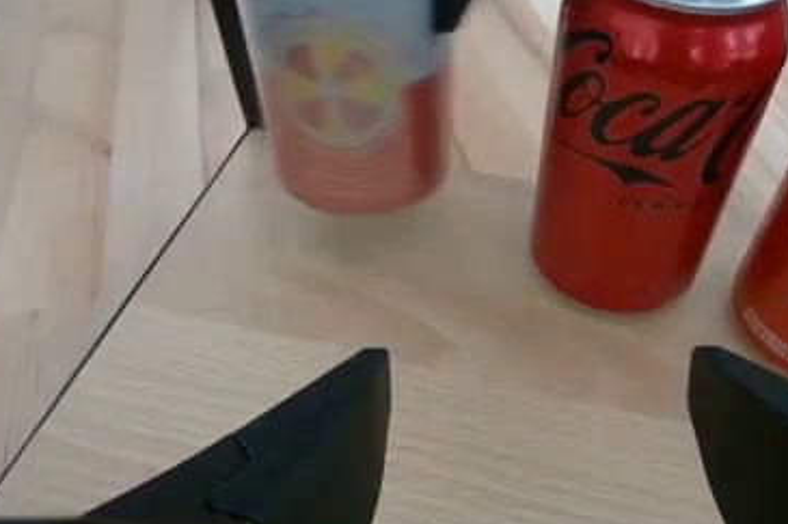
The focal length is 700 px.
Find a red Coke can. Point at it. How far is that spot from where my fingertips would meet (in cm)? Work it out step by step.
Where the fingertips would meet: at (551, 373), depth: about 10.9 cm
Red Coke can: at (672, 44), depth: about 17.9 cm
Forward = object depth - fingertip depth = 17.9 - 10.9 = 7.0 cm
Right of the fingertips: about 3.8 cm
Down from the fingertips: about -7.2 cm
Straight-line distance = sqrt(forward^2 + right^2 + down^2) = sqrt(7.0^2 + 3.8^2 + (-7.2)^2) = 10.7 cm
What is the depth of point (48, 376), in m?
0.28
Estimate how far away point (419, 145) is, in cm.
22.9
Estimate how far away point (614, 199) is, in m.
0.22
